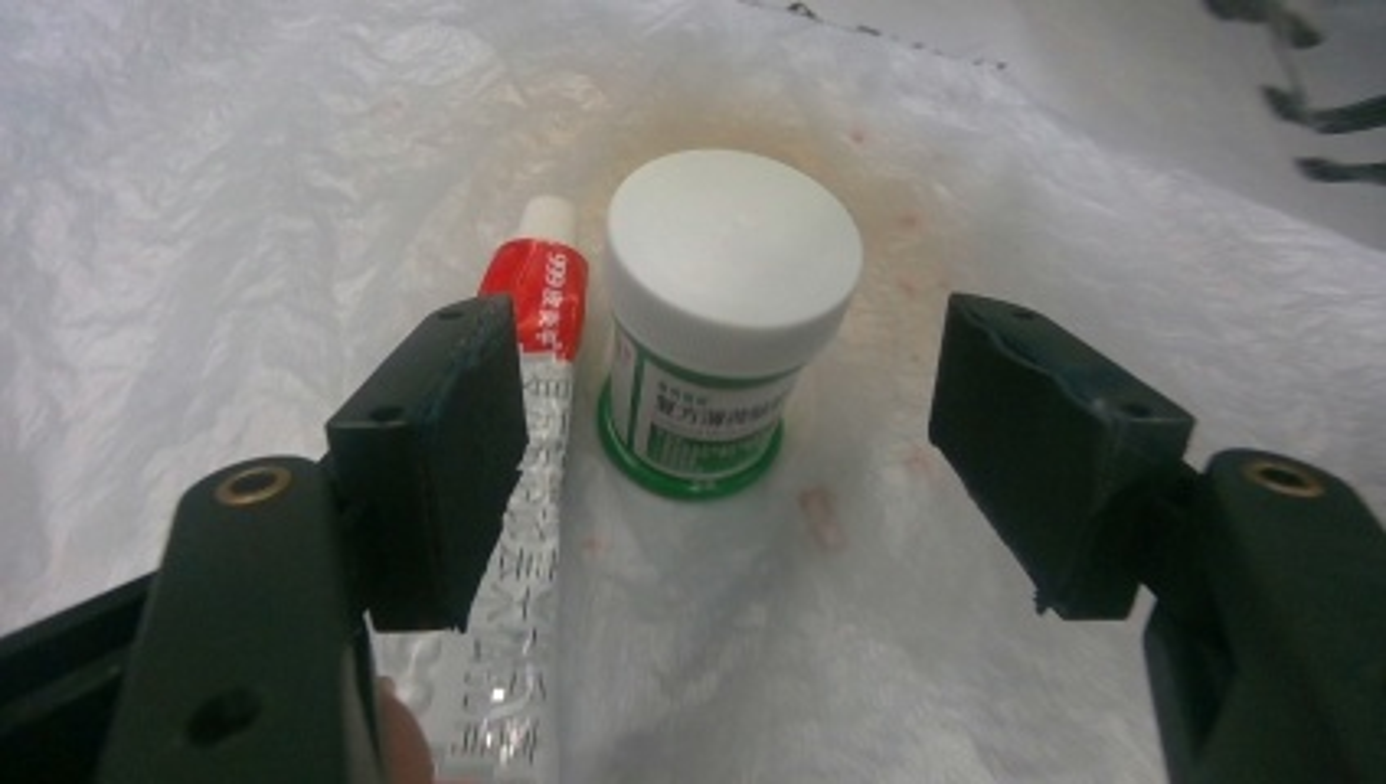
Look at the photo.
length (the white-lidded jar)	6.3 cm
the white-lidded jar - width	3.3 cm
range to the white-lidded jar	10.6 cm
